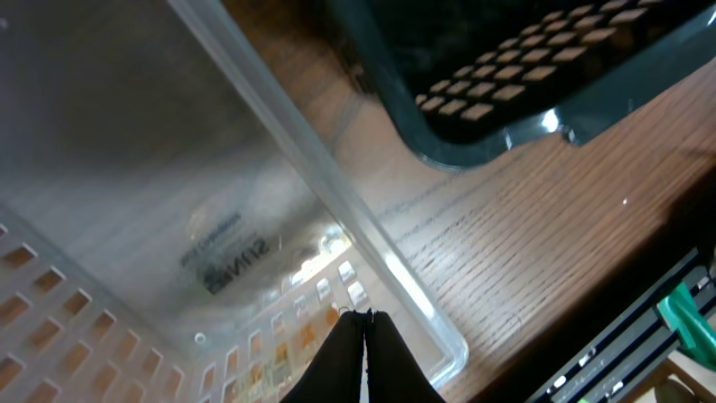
distance between the spot at [558, 230] and the spot at [234, 131] (inches): 8
the spot at [558, 230] vs the spot at [601, 96] nearer: spot at [601, 96]
viewer distance to the spot at [528, 340] (inches): 9
sensor-to-spot at [21, 176] distance (inches): 6
the spot at [606, 344] z-depth (inches): 9
the spot at [571, 278] depth value (inches): 9
lens-to-spot at [234, 131] distance (inches): 6
3D dist the spot at [606, 344] to the spot at [21, 176] (inches): 13
